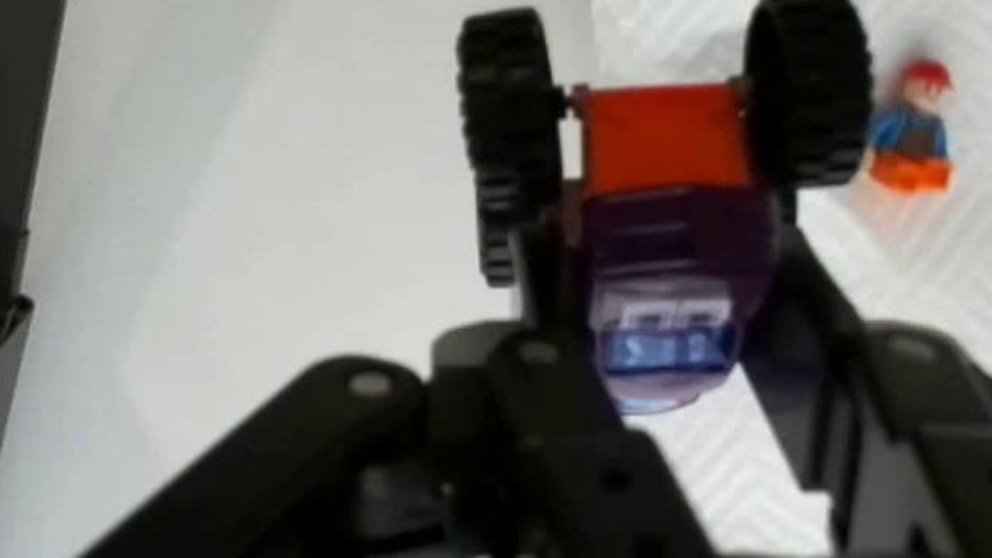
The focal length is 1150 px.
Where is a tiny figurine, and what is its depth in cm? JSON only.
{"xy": [909, 131], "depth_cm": 30.6}
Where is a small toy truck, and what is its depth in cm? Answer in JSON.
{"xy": [657, 228], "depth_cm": 14.9}
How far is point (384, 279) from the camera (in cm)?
31.7
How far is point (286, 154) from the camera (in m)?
0.31
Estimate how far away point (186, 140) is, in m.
0.31
